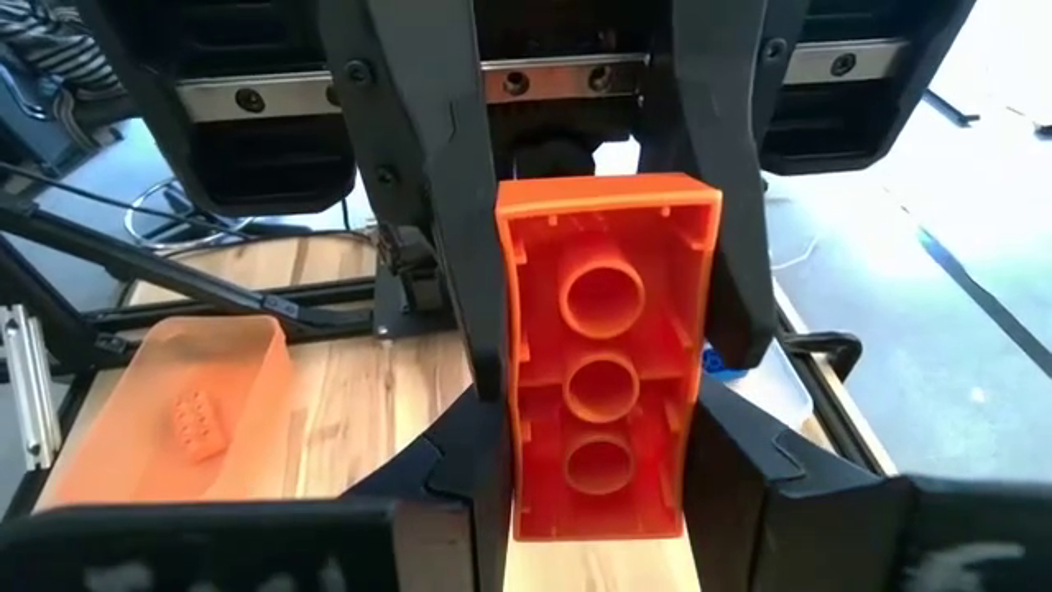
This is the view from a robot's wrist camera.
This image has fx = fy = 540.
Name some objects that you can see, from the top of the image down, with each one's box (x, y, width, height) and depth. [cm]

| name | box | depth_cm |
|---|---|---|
| orange toy brick | [496, 174, 226, 367] | 8.4 |
| orange plastic bin | [44, 316, 247, 190] | 50.3 |
| orange toy brick | [173, 390, 55, 72] | 49.9 |

